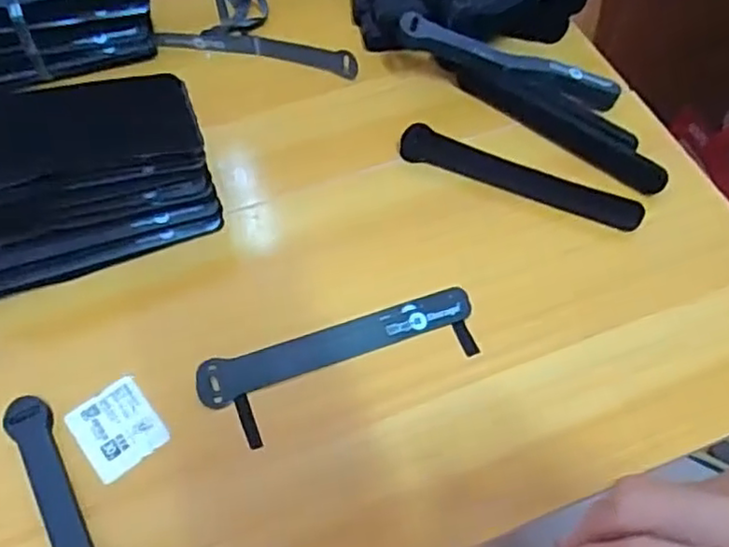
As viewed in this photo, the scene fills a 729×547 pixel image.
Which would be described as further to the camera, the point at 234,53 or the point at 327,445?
the point at 234,53

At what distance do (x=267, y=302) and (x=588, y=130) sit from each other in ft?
1.001

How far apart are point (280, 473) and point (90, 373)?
0.513 ft

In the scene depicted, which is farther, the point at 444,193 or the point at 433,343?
the point at 444,193

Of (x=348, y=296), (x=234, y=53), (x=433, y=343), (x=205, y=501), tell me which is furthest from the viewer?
(x=234, y=53)

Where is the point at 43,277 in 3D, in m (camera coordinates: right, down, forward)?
(-0.238, 0.003, 0.493)

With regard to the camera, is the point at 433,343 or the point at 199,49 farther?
the point at 199,49

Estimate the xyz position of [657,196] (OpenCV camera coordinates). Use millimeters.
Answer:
(234, -62, 530)

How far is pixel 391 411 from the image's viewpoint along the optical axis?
1.454ft

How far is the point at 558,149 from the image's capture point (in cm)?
56.2

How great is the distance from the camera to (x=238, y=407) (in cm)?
44.9

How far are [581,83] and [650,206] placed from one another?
0.127 m

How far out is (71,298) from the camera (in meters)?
0.496

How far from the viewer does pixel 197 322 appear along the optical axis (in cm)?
50.8

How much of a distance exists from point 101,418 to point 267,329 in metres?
0.137

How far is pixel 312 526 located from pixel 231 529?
4.9 centimetres

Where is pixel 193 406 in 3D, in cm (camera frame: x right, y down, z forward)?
(-11.5, 9.0, 44.8)

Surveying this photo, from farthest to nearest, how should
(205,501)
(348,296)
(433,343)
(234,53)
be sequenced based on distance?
(234,53), (348,296), (433,343), (205,501)

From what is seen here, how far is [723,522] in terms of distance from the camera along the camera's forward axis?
0.627 ft

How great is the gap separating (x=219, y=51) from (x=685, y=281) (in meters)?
0.456

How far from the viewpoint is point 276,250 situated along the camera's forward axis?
1.826 feet

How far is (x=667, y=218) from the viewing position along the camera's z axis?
51.8 cm

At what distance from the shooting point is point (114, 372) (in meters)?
0.468
